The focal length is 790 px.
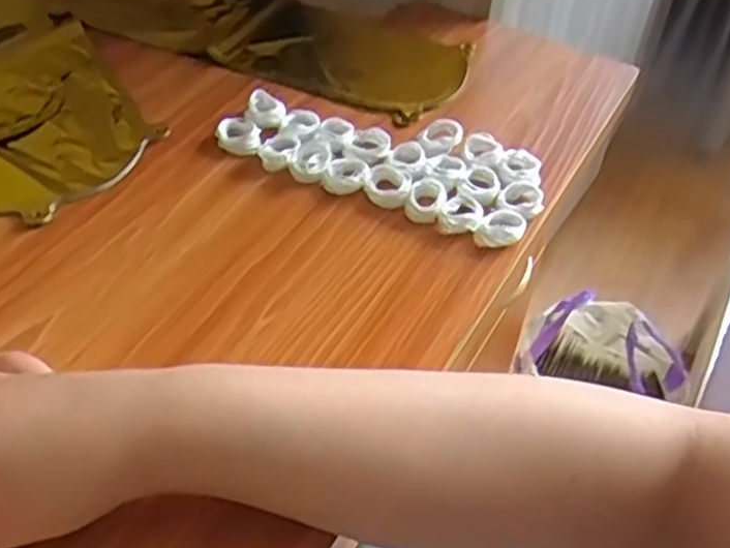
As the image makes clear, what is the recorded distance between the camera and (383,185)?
1.693 feet

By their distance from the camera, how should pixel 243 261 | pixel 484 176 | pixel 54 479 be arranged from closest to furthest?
pixel 54 479 < pixel 243 261 < pixel 484 176

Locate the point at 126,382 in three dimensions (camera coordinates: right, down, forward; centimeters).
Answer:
(-9.9, 4.5, 32.7)

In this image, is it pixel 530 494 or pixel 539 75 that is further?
pixel 539 75

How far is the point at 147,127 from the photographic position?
0.545 m

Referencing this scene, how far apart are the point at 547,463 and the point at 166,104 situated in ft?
1.234

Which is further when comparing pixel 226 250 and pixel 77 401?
pixel 226 250

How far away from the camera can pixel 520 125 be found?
0.588 meters

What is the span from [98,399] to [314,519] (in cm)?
10.2

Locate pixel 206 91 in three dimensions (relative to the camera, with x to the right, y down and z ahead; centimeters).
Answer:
(-11.7, -13.4, 58.0)

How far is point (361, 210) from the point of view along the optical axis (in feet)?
1.641

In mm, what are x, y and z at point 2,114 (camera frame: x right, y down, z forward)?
(-253, -111, 549)

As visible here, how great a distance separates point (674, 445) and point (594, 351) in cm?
90.8

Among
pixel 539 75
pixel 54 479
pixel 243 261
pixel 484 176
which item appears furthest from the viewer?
pixel 539 75

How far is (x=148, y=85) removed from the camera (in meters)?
0.583

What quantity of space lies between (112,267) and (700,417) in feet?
1.039

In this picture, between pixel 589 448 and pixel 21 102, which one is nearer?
pixel 589 448

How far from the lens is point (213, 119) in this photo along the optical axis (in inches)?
21.83

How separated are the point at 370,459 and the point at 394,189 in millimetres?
226

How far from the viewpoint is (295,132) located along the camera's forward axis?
540 mm

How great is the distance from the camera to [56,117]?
0.553 metres

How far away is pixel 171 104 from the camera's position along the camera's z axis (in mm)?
569

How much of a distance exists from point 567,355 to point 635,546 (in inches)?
35.95
